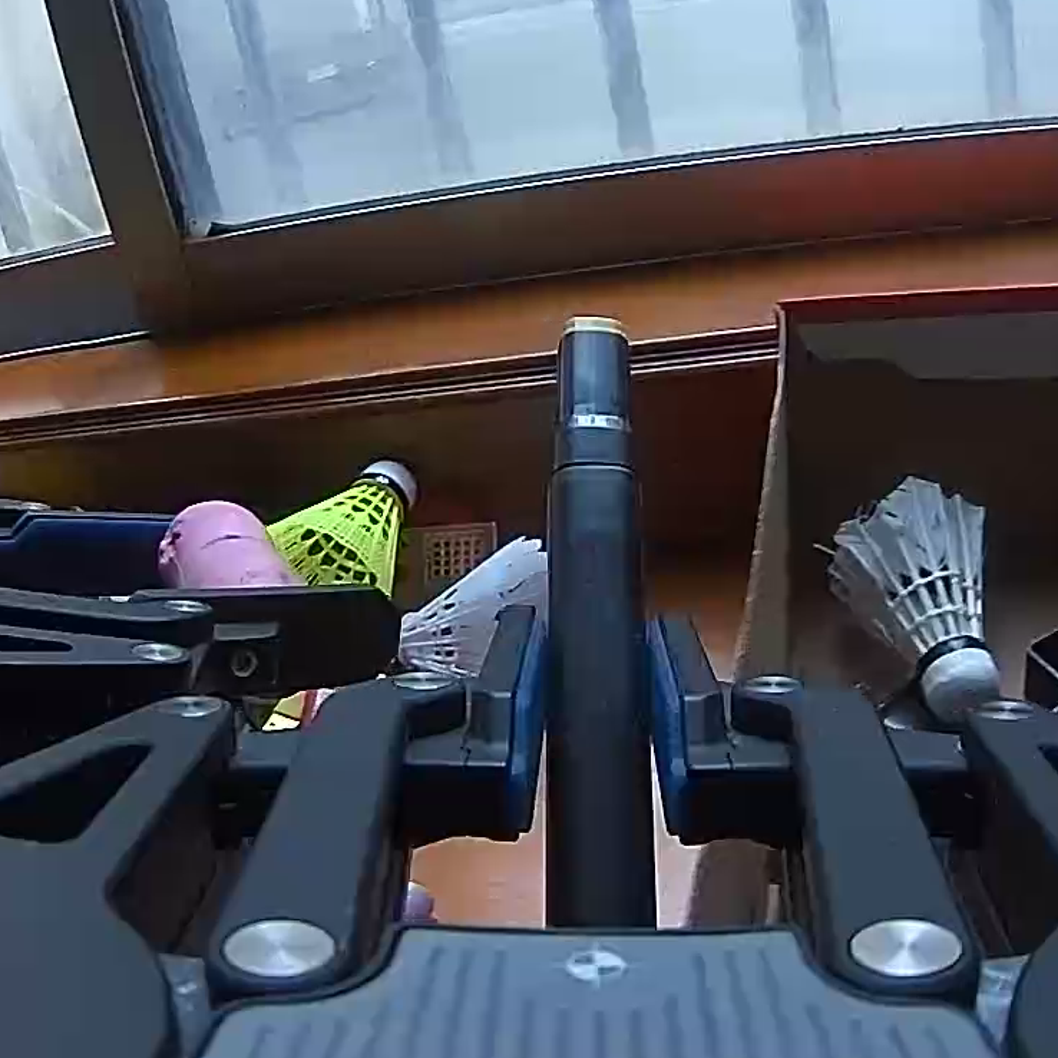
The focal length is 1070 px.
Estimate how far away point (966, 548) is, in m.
0.36
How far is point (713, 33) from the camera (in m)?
0.61
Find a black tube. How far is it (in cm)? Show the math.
Position in the image: (595, 602)
Opposite edges: (548, 623), (644, 623)
Size in the image = 644 - 548 = 96 px
Real size ≈ 1.2 cm
Depth = focal length · real size / size in the image = 1070 · 1.2 / 96 = 13.4 cm
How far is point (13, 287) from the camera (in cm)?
60.8
